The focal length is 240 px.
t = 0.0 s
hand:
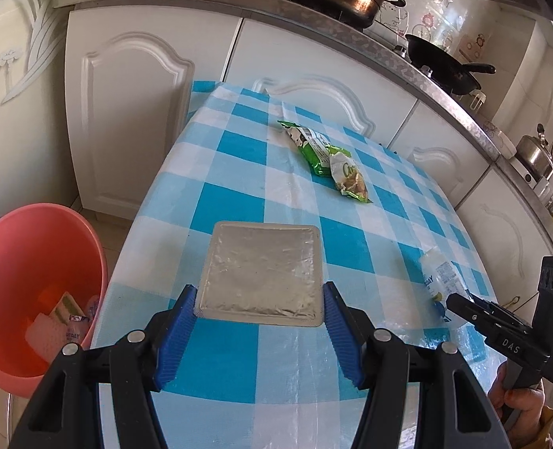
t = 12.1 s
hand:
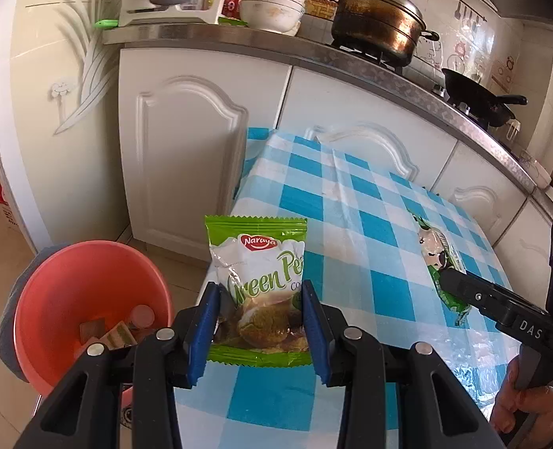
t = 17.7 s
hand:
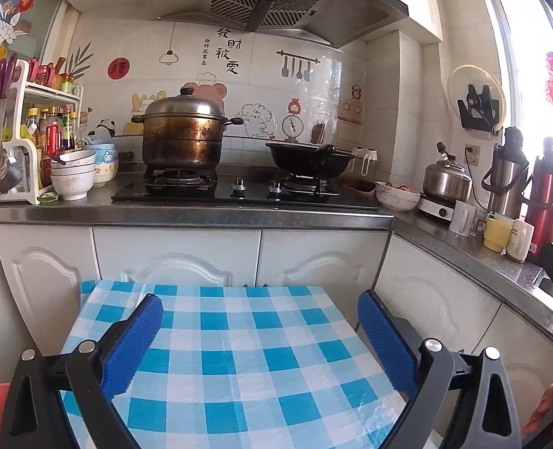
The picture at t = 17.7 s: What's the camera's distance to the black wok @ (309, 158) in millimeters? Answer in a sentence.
It's 708 mm away.
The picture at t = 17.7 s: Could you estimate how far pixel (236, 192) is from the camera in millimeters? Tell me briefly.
Maybe 598 mm.
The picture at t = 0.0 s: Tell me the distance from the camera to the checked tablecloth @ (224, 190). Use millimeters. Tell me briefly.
Estimated at 207 mm.
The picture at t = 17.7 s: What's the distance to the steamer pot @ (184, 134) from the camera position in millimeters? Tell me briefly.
Roughly 577 mm.
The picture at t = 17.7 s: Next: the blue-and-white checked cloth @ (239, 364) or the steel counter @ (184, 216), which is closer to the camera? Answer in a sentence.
I'd say the blue-and-white checked cloth.
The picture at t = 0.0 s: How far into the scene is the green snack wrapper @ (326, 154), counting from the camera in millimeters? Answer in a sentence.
The camera is 307 mm from the green snack wrapper @ (326, 154).
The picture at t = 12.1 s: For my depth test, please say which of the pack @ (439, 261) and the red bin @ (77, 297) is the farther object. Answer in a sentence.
The red bin is further away.
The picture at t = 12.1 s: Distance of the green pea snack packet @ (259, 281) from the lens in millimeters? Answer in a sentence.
The depth is 107 mm.
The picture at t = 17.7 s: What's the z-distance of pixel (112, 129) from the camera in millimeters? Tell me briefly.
Approximately 786 mm.
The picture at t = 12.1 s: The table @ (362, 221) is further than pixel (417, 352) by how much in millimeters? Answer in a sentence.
The table @ (362, 221) is 246 mm farther back.
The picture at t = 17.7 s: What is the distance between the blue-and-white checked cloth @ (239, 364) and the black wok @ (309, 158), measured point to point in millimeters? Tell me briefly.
About 580 mm, straight-line.
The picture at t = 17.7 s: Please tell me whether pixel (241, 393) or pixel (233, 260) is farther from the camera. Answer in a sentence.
Pixel (233, 260) is deeper.
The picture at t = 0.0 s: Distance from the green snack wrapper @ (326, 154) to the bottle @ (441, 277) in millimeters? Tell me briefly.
approx 207 mm
